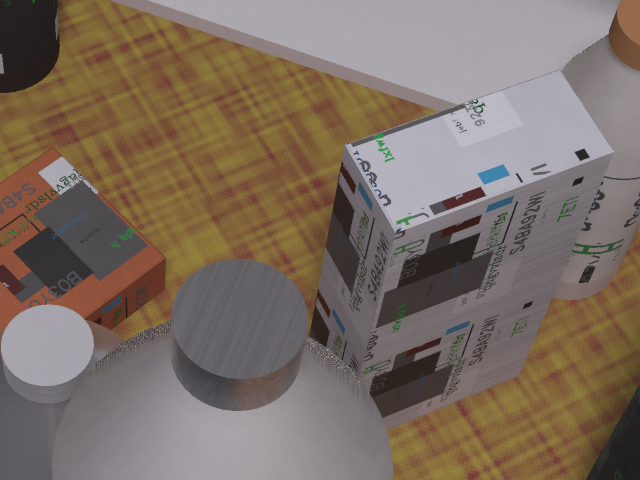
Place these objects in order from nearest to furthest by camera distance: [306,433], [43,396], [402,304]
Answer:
[306,433] → [43,396] → [402,304]

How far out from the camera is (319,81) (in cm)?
79.3

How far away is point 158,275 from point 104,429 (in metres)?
0.302

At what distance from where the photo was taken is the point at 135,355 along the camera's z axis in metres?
0.416

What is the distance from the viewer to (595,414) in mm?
716

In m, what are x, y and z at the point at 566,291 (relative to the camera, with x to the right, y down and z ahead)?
(0.107, 0.022, 0.738)

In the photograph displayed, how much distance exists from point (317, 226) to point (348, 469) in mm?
343

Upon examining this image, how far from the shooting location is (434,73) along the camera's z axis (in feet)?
2.593

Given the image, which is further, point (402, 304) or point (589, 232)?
point (589, 232)

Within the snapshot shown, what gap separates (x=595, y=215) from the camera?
0.685 metres

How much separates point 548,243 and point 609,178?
0.197ft

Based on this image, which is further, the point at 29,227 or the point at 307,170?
the point at 307,170

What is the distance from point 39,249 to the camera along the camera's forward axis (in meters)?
0.700

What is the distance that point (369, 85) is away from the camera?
0.793 metres

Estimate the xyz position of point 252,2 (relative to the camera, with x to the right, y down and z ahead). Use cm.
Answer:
(-3.2, -11.3, 80.2)

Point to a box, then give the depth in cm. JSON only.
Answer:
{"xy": [71, 247], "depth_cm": 70.2}

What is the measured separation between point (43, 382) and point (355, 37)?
0.307m

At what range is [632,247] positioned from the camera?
761 millimetres
